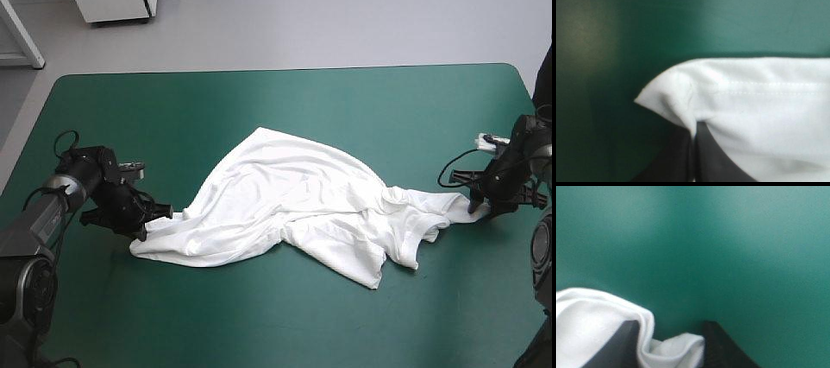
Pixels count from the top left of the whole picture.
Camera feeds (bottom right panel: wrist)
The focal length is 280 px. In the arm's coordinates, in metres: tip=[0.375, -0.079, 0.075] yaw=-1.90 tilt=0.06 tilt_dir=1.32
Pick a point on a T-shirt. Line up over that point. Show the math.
T-shirt: at (559, 337)
Going straight down, the gripper lands at: (670, 341)
Error right in the picture ≈ -0.042 m
Error up in the picture ≈ 0.007 m
Picture right, in the arm's axes = (cos(yaw), sin(yaw)) = (cos(-1.90), sin(-1.90)) = (-0.323, -0.946)
Picture up, in the arm's axes = (-sin(yaw), cos(yaw)) = (0.946, -0.323)
Move = error right × picture right + error up × picture up = -0.042 × (-0.323, -0.946) + 0.007 × (0.946, -0.323) = (0.020, 0.037) m
New position = tip + move = (0.375, -0.079) + (0.020, 0.037) = (0.395, -0.042) m
Distance to move = √(0.020² + 0.037²) = 0.042 m
Lined up before moving (within 0.02 m)? 0.042 ≥ 0.02, so no
